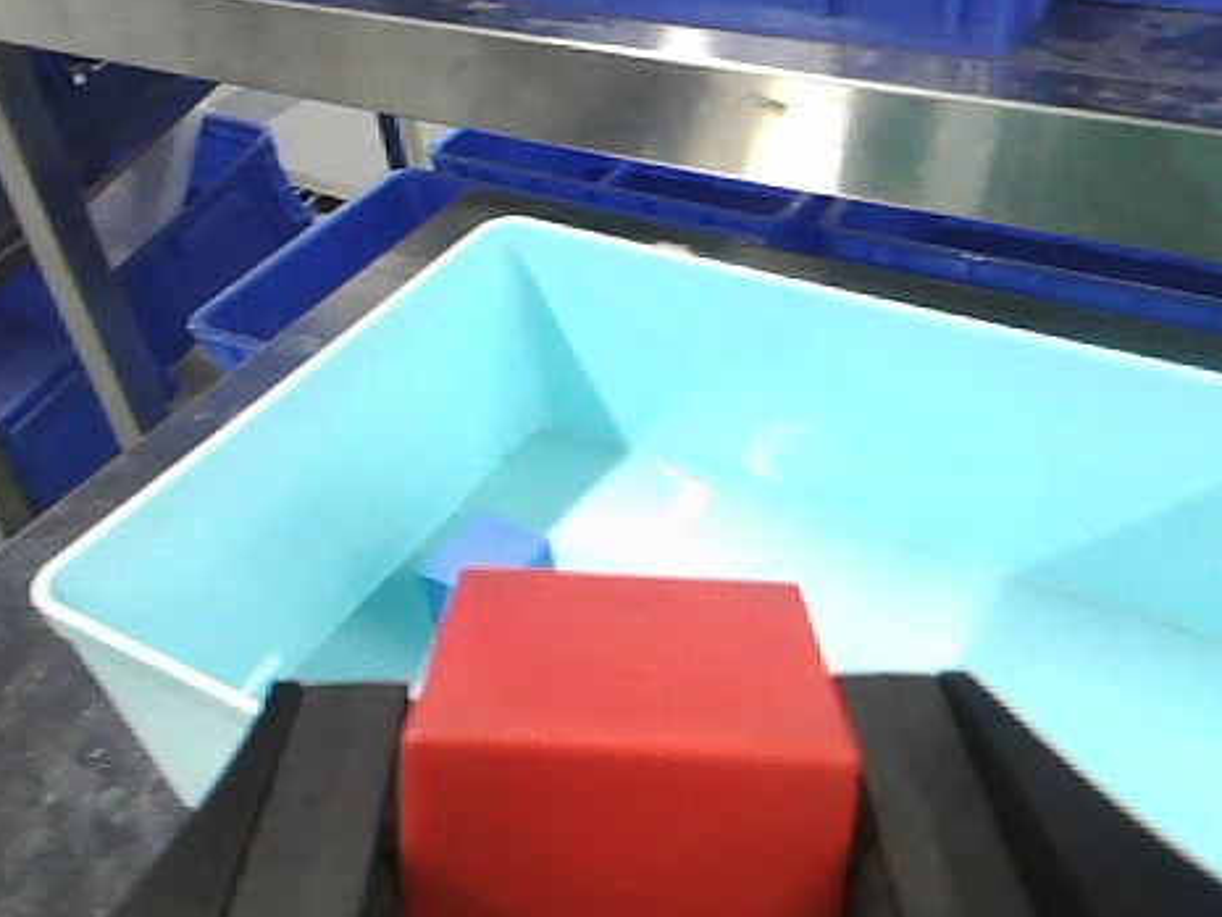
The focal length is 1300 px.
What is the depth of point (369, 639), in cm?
47.4
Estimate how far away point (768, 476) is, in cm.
51.2
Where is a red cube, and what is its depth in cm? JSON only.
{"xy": [621, 784], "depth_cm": 9.3}
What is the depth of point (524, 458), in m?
0.545
